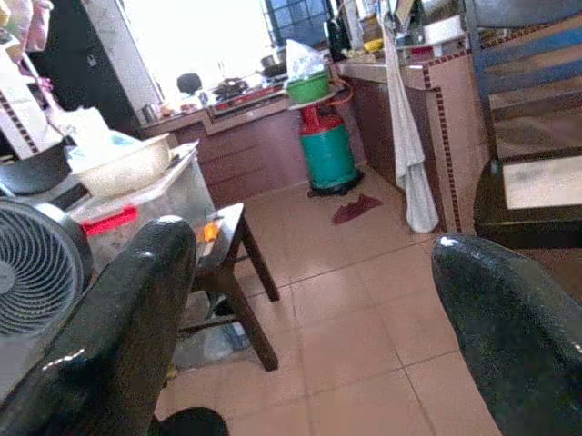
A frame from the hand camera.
Quick one: depth of the spot at (457, 133)? Answer: 43.7 inches
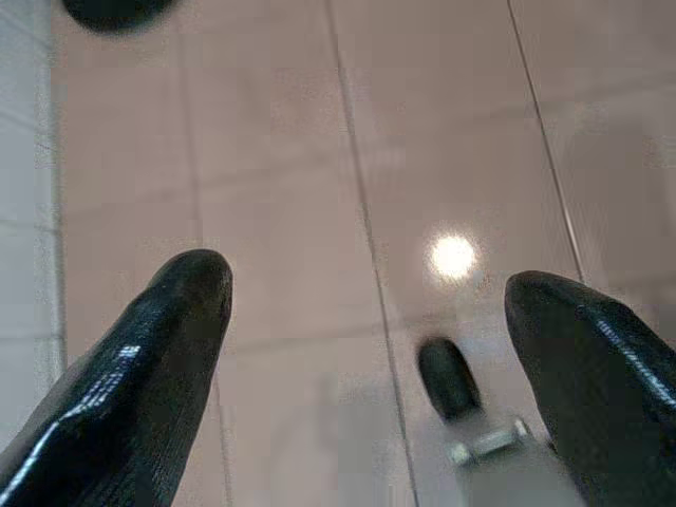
Quick one: depth of the spot at (483, 256)? Answer: 26.0 inches
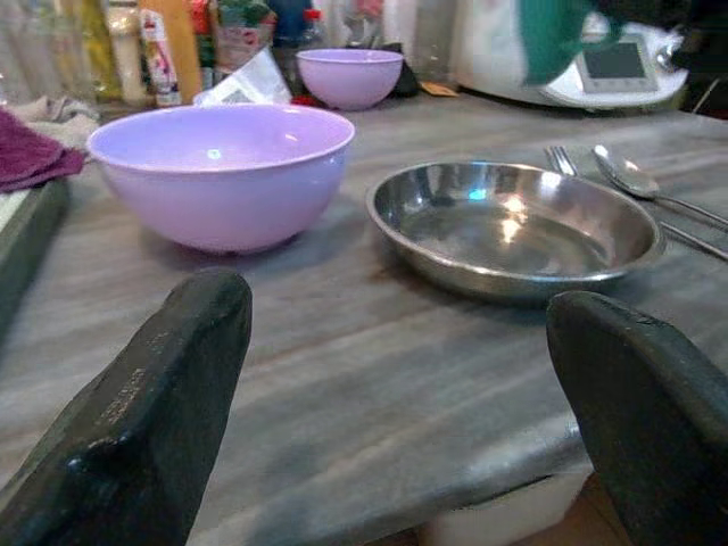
Quick one: depth of the spot at (637, 209)? Answer: 10.4 inches
